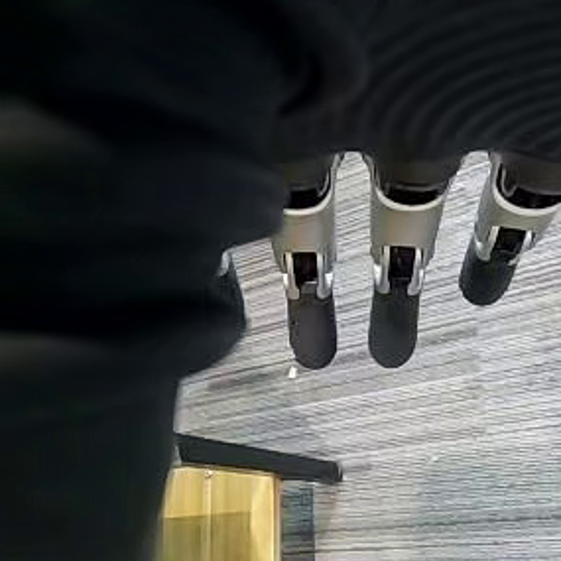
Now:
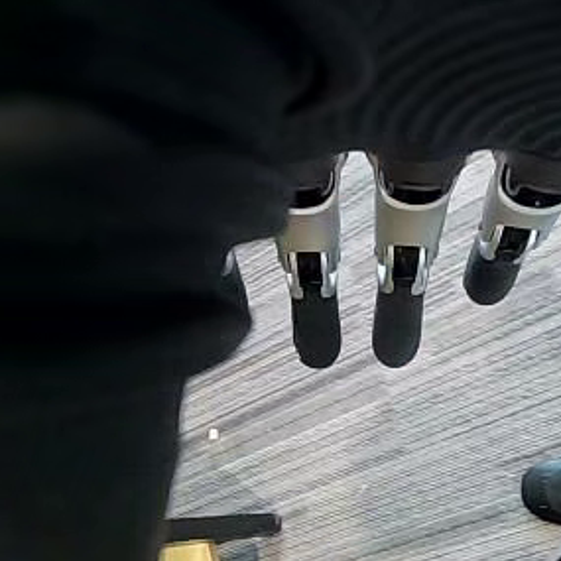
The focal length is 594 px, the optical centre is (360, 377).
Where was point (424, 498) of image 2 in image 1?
[494, 483]
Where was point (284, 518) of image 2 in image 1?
[346, 470]
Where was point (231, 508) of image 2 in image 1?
[296, 448]
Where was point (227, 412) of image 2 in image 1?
hidden
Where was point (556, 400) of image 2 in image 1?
out of view
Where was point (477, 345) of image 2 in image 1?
out of view
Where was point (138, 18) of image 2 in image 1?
on the gripper
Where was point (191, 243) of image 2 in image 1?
on the gripper
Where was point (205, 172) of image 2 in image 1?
on the gripper
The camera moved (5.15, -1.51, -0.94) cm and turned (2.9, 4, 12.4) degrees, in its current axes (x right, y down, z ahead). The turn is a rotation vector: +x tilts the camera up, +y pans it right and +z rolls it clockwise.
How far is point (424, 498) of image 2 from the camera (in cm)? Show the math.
Same point in image 1: (494, 483)
Lens distortion: small
Without the rotation = (494, 483) rotated by (-2.9, -4, -12.4) degrees = (475, 486)
Parallax in x = 475 - 424 = 51 px
Pixels from centre = 475 - 360 = 115 px
Depth = (focal length * move right - pixels from centre * move ahead) / parallax = (594 * 5.15 - 115 * (-0.94)) / 51 = (3059.1 - (-108.1)) / 51 = 3167.2 / 51 = 62.1 cm
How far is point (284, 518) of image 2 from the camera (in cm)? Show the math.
Same point in image 1: (346, 470)
Lens distortion: small
Without the rotation = (346, 470) rotated by (-2.9, -4, -12.4) degrees = (328, 507)
Parallax in x = 328 - 284 = 44 px
Pixels from centre = 328 - 360 = -32 px
Depth = (focal length * move right - pixels from centre * move ahead) / parallax = (594 * 5.15 - (-32) * (-0.94)) / 44 = (3059.1 - 30.08) / 44 = 3029.02 / 44 = 68.8 cm
